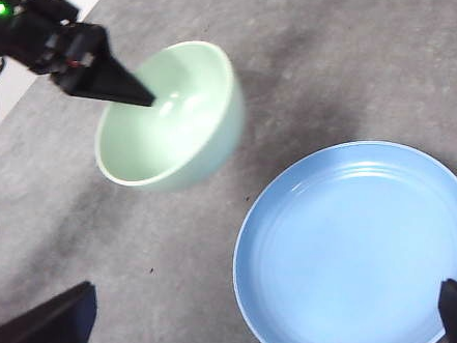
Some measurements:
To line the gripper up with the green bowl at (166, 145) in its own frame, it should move 9.3 cm left and 5.1 cm down.
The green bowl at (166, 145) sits 32.7 cm from the gripper's fingertips.
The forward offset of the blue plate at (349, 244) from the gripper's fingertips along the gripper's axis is 23.9 cm.
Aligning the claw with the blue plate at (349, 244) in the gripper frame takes 6.8 cm right and 11.5 cm down.
